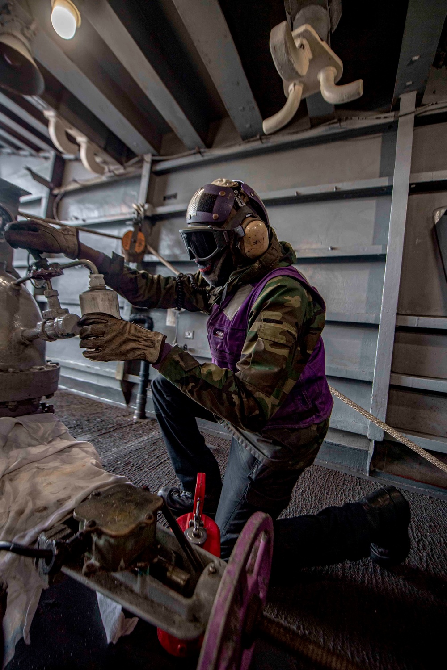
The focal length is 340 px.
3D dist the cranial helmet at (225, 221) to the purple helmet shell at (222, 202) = 0.058 m
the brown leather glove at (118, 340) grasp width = 0.105 m
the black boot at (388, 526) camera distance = 1.014 m
